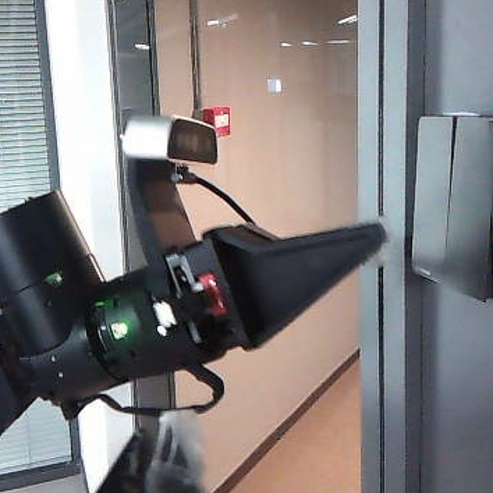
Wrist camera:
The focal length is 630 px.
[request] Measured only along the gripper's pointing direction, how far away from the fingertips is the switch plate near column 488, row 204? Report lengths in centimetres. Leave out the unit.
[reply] 19.0
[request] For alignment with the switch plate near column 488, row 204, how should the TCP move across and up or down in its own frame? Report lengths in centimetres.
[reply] right: 13.1 and down: 7.6
